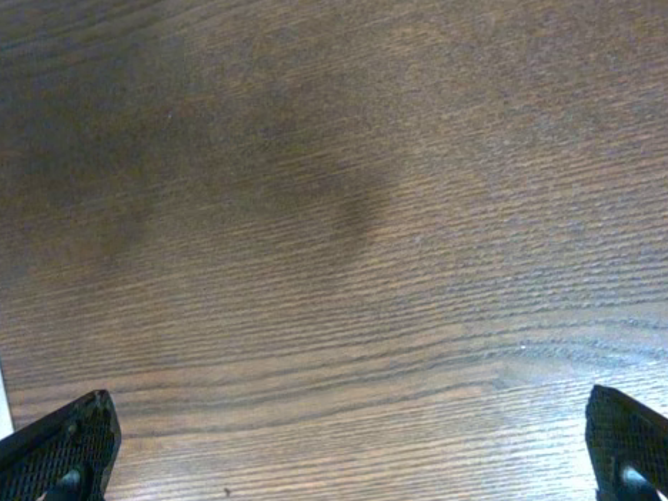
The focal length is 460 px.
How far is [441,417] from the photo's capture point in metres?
0.181

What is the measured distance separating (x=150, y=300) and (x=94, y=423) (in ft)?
0.379

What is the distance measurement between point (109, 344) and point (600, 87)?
22.3cm

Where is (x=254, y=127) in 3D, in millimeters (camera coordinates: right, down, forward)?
(-32, -50, 189)

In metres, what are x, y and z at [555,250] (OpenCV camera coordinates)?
(0.083, 0.000, 0.172)

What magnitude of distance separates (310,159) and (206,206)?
48 millimetres

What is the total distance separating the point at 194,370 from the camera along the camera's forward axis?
0.196 metres

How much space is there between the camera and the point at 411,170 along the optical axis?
0.180 metres

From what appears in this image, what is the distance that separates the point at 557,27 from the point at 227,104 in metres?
0.131

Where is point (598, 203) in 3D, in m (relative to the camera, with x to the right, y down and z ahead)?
(0.098, -0.018, 0.170)

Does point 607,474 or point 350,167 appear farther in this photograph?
point 350,167

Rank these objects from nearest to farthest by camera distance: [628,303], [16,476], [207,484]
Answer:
[16,476], [628,303], [207,484]

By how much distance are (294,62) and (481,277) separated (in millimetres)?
113

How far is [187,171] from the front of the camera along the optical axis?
0.194 metres

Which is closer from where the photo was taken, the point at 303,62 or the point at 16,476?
the point at 16,476

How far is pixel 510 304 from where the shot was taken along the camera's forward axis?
17.6 cm

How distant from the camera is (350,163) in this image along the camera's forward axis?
7.23 inches

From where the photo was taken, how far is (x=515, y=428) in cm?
17.7

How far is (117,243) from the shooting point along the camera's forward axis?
20.0 centimetres

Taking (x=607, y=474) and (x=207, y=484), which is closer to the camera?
(x=607, y=474)

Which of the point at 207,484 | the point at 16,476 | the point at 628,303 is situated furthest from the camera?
the point at 207,484

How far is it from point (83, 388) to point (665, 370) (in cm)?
23.6

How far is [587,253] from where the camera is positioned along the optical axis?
0.560ft
